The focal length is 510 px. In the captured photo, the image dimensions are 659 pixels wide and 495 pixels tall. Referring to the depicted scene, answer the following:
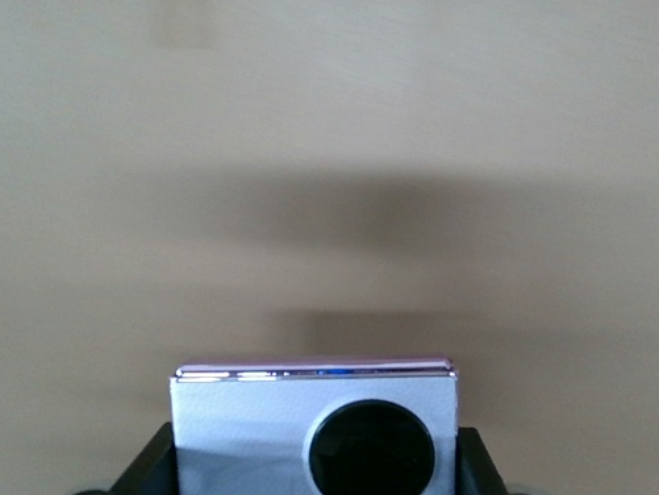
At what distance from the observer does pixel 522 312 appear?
0.680 ft

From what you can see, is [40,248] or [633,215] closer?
[633,215]

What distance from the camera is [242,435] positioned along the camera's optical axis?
0.136 m

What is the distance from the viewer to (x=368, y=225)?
20.8 cm

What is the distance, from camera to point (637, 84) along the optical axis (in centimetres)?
18.1

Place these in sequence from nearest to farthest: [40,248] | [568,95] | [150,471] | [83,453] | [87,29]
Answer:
[150,471] → [568,95] → [87,29] → [40,248] → [83,453]

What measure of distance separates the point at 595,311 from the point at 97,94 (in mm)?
222

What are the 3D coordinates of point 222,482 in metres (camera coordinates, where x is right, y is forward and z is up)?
(-0.028, 0.137, -0.063)

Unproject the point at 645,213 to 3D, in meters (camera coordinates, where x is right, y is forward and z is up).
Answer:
(0.123, 0.191, 0.013)

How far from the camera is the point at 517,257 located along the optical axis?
0.202 m

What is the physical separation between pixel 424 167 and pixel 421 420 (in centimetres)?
10.3

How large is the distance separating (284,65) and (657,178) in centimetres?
14.9

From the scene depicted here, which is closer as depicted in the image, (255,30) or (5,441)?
(255,30)

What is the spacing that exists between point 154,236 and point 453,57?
0.468 ft

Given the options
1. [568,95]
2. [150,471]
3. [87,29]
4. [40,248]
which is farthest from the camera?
[40,248]

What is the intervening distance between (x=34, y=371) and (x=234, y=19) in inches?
7.36

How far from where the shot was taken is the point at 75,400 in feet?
0.814

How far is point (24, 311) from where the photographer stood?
0.241 meters

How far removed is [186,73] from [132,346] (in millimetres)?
124

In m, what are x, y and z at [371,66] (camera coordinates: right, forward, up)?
(0.016, 0.193, 0.069)

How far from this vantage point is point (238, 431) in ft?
0.445

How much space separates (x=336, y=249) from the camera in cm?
21.2

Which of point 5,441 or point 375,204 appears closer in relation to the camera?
point 375,204
